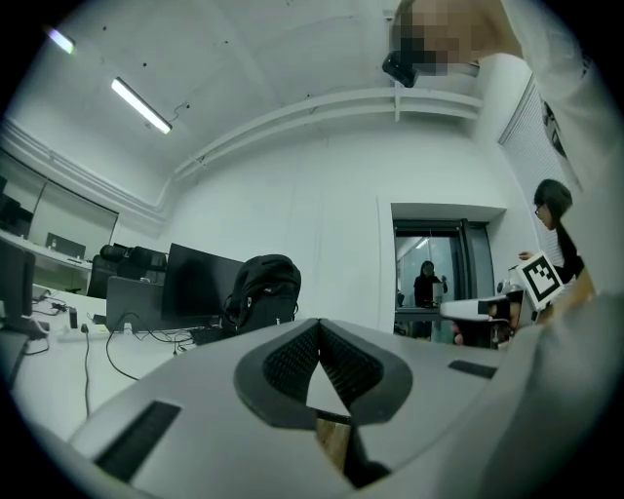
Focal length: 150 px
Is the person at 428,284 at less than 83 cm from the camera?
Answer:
no
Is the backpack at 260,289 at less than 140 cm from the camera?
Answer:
yes
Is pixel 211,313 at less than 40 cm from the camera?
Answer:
no
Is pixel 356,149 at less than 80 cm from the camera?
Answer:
no
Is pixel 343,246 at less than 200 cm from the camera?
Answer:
yes
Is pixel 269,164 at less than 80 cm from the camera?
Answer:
no
